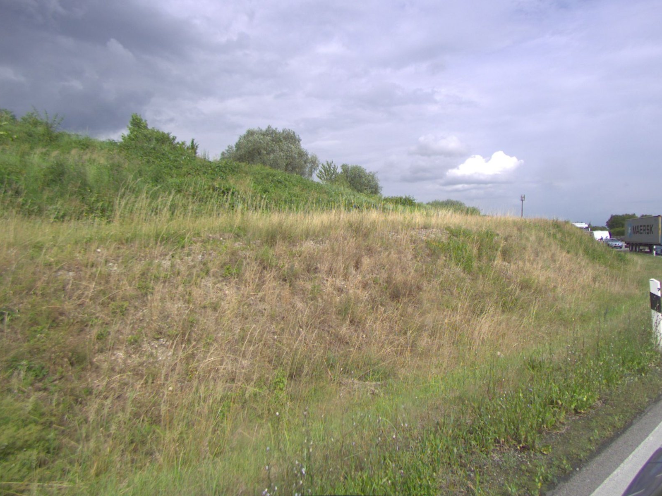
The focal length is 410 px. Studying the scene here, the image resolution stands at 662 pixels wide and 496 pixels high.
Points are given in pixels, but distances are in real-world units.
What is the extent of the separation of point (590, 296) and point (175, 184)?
47.7ft

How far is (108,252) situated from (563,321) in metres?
9.25

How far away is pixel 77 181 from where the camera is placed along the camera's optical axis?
1188 centimetres

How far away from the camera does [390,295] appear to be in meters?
8.09

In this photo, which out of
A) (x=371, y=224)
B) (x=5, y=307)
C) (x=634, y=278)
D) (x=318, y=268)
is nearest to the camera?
(x=5, y=307)

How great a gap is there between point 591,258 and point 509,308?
12628 mm

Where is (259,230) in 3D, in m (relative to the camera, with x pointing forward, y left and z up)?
(8.55, 1.47, 0.34)

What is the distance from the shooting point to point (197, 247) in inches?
281

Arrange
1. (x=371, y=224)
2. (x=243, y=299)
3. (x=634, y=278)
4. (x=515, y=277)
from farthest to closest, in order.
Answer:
(x=634, y=278)
(x=515, y=277)
(x=371, y=224)
(x=243, y=299)

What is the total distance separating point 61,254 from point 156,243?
1439mm

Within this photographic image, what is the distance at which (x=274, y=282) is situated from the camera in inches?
273

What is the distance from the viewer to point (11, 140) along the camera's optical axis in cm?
1705

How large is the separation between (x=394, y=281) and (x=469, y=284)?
253 centimetres

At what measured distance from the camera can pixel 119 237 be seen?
22.7ft

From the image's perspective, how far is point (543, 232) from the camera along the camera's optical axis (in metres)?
19.3

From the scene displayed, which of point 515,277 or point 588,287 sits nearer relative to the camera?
point 515,277

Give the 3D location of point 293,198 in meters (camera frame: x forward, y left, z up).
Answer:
(17.29, 1.53, 2.01)

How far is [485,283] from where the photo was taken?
9.53 meters

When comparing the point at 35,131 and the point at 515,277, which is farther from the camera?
the point at 35,131

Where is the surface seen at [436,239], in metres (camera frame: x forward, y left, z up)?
(11.24, -2.92, 0.23)

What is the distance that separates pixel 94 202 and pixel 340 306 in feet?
29.0

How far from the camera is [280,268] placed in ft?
23.8

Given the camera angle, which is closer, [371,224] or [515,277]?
[371,224]
